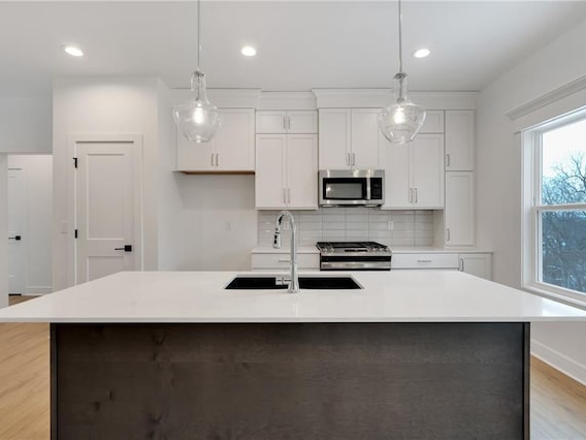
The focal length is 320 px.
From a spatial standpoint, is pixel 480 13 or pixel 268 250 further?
pixel 268 250

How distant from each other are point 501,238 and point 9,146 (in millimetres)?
5879

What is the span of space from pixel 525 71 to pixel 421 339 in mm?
2911

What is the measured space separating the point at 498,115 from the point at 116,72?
3.97m

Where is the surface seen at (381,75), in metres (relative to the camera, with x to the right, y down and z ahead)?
(0.92, -1.50, 3.32)

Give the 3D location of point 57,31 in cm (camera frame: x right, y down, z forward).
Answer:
(-187, -150, 255)

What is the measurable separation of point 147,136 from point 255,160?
1.17 meters

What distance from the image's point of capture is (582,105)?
2.35 metres

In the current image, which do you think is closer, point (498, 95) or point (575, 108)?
point (575, 108)

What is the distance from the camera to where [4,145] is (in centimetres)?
403

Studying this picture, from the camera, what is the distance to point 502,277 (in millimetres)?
3314

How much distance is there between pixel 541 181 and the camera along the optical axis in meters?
2.94

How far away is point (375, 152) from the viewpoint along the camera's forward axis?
3.72 m

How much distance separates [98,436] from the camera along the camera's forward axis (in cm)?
142

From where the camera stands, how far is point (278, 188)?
12.3 feet

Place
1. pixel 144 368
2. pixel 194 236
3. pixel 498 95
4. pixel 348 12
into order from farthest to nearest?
pixel 194 236
pixel 498 95
pixel 348 12
pixel 144 368

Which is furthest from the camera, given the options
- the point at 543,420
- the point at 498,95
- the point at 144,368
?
the point at 498,95

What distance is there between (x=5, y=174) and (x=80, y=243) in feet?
6.11

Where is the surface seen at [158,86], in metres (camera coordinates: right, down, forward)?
(-1.41, -1.40, 3.36)

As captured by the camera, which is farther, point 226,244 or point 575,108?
point 226,244

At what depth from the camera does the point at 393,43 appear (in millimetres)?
2686

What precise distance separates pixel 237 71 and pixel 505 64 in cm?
260

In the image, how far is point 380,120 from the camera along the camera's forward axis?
6.49ft
